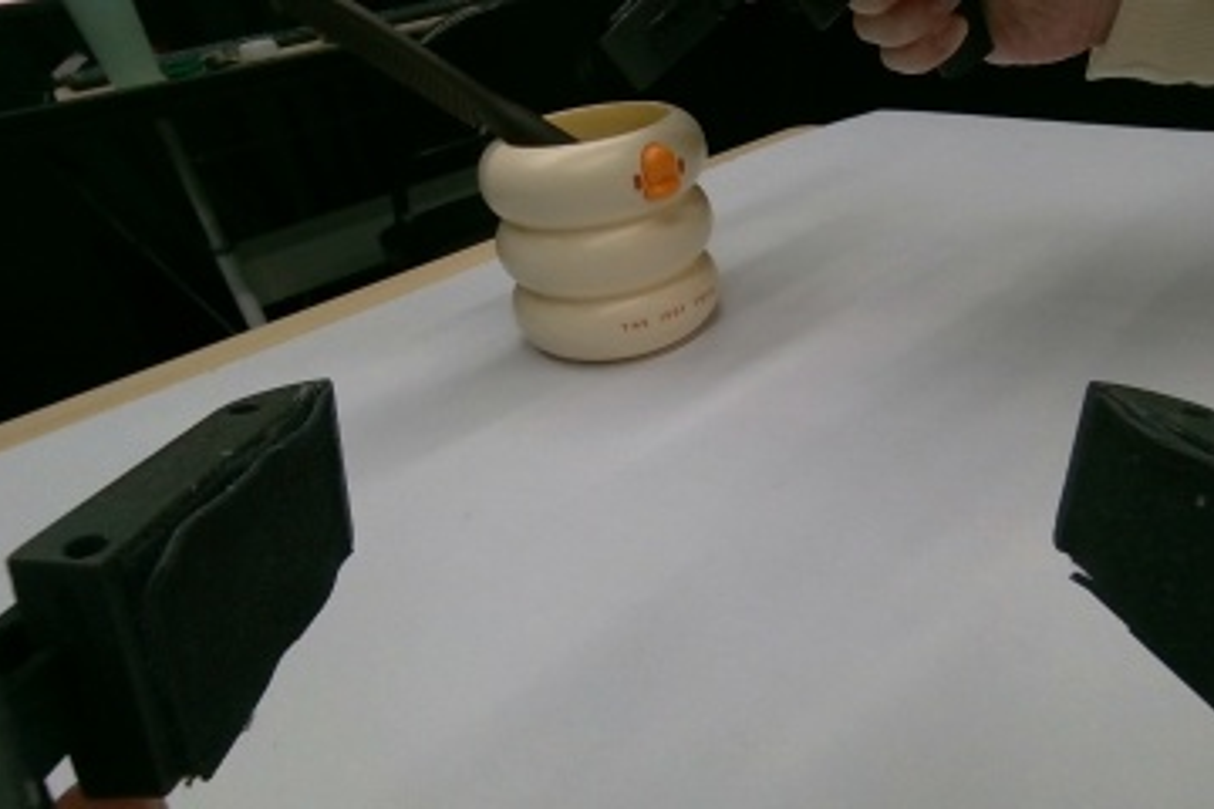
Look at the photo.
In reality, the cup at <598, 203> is 9.7 centimetres wide.
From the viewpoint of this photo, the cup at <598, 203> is 29.4 centimetres away.
